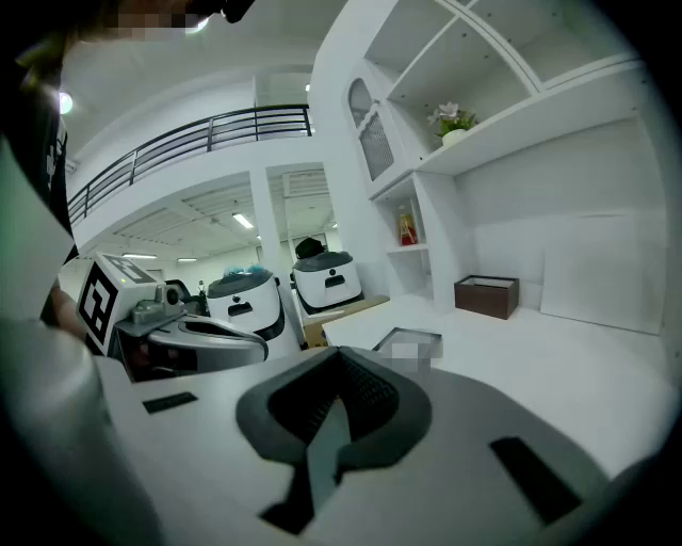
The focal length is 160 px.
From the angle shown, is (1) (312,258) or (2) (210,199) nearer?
(1) (312,258)

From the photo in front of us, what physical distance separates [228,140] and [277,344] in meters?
2.942

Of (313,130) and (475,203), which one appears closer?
(475,203)

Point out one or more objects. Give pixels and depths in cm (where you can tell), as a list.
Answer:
- brown box (487, 295): 39.9 cm
- white table (554, 364)

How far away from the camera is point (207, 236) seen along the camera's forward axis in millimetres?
3491

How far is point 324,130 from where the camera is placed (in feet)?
5.685

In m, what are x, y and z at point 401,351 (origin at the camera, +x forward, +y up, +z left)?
(0.378, -0.212, -0.155)

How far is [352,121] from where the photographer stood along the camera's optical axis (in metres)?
0.646

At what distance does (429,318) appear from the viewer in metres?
0.513

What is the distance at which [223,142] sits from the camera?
1.765 meters

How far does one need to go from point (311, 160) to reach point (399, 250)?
81.55 inches

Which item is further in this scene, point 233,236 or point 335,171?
point 233,236

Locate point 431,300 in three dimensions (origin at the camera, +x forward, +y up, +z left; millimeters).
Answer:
(648, -134, -393)

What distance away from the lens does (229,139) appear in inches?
69.73

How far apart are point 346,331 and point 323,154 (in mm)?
2352

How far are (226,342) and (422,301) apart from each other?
0.720m

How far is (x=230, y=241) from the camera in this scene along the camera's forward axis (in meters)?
4.014

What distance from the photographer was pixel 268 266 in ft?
6.094
